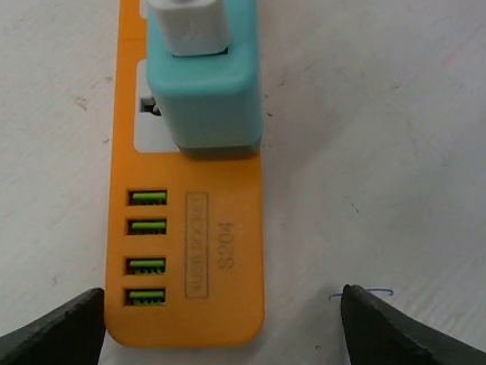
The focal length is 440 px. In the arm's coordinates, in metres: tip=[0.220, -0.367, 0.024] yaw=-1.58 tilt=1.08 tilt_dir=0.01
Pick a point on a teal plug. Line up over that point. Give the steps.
Teal plug: at (205, 87)
Spot straight below the gripper: (225, 297)
Offset right in the image ≈ 0.001 m
Offset up in the image ≈ 0.040 m
Image right, in the arm's axes = (cos(yaw), sin(yaw)) = (cos(-1.58), sin(-1.58)) = (-0.009, -1.000)
Image up, in the arm's axes = (-sin(yaw), cos(yaw)) = (1.000, -0.009)
Move = offset right · image right + offset up · image up = 0.001 · (-0.009, -1.000) + 0.040 · (1.000, -0.009) = (0.040, -0.001) m
Goal = tip + move = (0.220, -0.367) + (0.040, -0.001) = (0.260, -0.368) m
Distance to move = √(0.040² + (-0.001)²) = 0.040 m
Already lined up (within 0.02 m)? 0.040 ≥ 0.02, so no
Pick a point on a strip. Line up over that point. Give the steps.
Strip: at (183, 278)
Spot straight below the gripper: (225, 297)
Offset right in the image ≈ -0.010 m
Offset up in the image ≈ 0.004 m
Image right, in the arm's axes = (cos(yaw), sin(yaw)) = (cos(-1.58), sin(-1.58)) = (-0.009, -1.000)
Image up, in the arm's axes = (-sin(yaw), cos(yaw)) = (1.000, -0.009)
Move = offset right · image right + offset up · image up = -0.010 · (-0.009, -1.000) + 0.004 · (1.000, -0.009) = (0.004, 0.010) m
Goal = tip + move = (0.220, -0.367) + (0.004, 0.010) = (0.224, -0.357) m
Distance to move = √(0.004² + 0.010²) = 0.011 m
Already lined up (within 0.02 m)? 0.011 < 0.02, so yes
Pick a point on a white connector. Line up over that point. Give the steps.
White connector: at (186, 10)
Spot straight below the gripper: (225, 297)
Offset right in the image ≈ -0.001 m
Offset up in the image ≈ 0.048 m
Image right, in the arm's axes = (cos(yaw), sin(yaw)) = (cos(-1.58), sin(-1.58)) = (-0.009, -1.000)
Image up, in the arm's axes = (-sin(yaw), cos(yaw)) = (1.000, -0.009)
Move = offset right · image right + offset up · image up = -0.001 · (-0.009, -1.000) + 0.048 · (1.000, -0.009) = (0.048, 0.001) m
Goal = tip + move = (0.220, -0.367) + (0.048, 0.001) = (0.268, -0.366) m
Distance to move = √(0.048² + 0.001²) = 0.048 m
Already lined up (within 0.02 m)? 0.048 ≥ 0.02, so no
